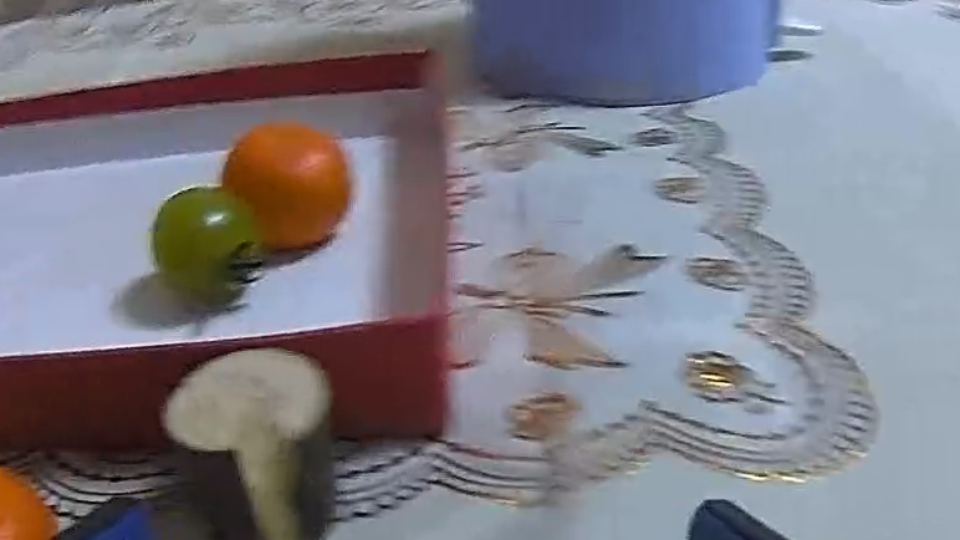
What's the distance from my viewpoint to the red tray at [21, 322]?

around 28.6 centimeters

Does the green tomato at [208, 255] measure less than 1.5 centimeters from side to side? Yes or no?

no

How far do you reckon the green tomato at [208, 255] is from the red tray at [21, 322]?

around 7.5 centimeters

